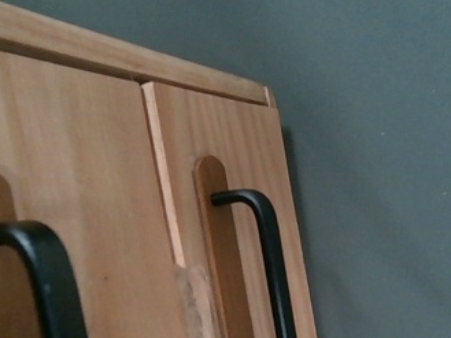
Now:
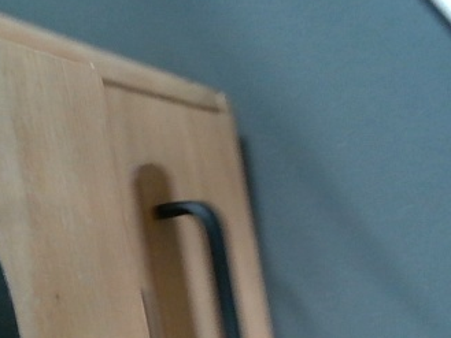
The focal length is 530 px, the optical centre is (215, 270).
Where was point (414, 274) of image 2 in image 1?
[447, 259]
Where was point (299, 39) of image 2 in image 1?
[339, 34]
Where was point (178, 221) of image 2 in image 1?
[232, 207]
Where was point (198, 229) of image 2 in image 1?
[248, 215]
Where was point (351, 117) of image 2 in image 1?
[388, 109]
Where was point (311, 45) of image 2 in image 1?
[351, 41]
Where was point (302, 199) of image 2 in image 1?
[340, 187]
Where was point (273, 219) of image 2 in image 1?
[312, 206]
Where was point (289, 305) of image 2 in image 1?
[326, 288]
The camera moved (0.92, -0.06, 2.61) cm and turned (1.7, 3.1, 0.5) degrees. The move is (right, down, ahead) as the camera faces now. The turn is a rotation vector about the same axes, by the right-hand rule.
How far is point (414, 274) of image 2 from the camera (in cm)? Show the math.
In image 1: (447, 259)
Lens distortion: small
Corrected for the turn = (447, 259) rotated by (-1.7, -3.1, -0.5) degrees = (414, 273)
Parallax in y = 273 − 274 = -1 px, too small to triangulate
Depth ≈ 33.5 cm
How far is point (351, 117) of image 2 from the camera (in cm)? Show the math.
In image 1: (388, 109)
Lens distortion: small
Corrected for the turn = (388, 109) rotated by (-1.7, -3.1, -0.5) degrees = (354, 127)
Parallax in y = 127 − 117 = 10 px
Pixels from centre = 127 − 270 = -143 px
Depth = (focal length × move down − pixels from centre × move ahead) / parallax = (530 × (-0.06) − (-143) × 2.61) / 10 = (-31.8 − (-373.23)) / 10 = 341.43 / 10 = 34.1 cm
